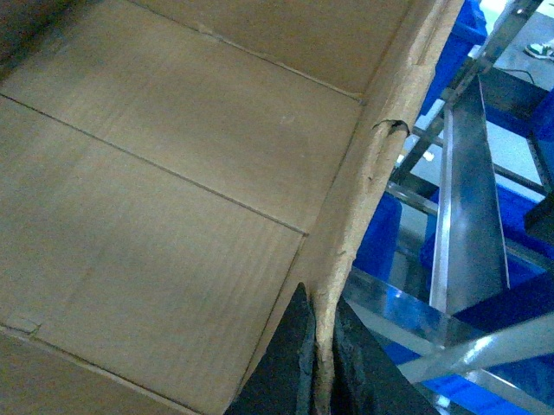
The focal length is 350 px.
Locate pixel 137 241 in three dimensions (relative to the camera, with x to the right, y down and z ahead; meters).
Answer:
(-0.108, 0.021, 0.256)

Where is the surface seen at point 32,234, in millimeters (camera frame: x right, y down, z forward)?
(-180, 15, 247)

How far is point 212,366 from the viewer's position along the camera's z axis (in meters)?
0.23

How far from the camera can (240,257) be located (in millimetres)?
262

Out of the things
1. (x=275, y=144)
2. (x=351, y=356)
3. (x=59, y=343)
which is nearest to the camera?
(x=351, y=356)

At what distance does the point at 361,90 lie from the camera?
1.070 ft

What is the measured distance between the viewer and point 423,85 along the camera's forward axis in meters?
0.11

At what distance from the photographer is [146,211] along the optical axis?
265 millimetres

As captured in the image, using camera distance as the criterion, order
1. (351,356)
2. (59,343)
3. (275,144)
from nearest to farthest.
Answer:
(351,356) < (59,343) < (275,144)

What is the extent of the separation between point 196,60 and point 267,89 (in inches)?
2.85

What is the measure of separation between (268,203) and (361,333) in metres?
0.21

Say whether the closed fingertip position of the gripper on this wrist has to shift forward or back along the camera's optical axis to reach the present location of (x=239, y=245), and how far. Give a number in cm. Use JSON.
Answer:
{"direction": "forward", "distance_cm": 16.4}

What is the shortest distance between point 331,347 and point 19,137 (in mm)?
308

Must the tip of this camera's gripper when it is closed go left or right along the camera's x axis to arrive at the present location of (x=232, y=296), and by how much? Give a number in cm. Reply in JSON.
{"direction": "left", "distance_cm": 4.6}

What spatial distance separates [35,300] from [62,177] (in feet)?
0.30

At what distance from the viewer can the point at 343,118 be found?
323 millimetres

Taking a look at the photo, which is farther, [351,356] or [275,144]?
[275,144]

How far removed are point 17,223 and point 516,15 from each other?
0.96m

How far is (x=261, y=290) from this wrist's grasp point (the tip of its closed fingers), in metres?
0.16

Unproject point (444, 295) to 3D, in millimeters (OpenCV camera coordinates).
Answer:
(199, 101, 425)

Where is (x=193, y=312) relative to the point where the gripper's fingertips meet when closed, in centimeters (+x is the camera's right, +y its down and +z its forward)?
(-7.2, 4.7, 14.2)

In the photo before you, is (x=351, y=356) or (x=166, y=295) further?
(x=166, y=295)

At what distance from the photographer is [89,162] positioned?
273 millimetres

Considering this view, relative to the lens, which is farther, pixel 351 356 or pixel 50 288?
pixel 50 288

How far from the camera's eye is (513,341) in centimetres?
28.8

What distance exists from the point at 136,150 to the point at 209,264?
0.11 metres

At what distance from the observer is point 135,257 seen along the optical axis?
252 millimetres
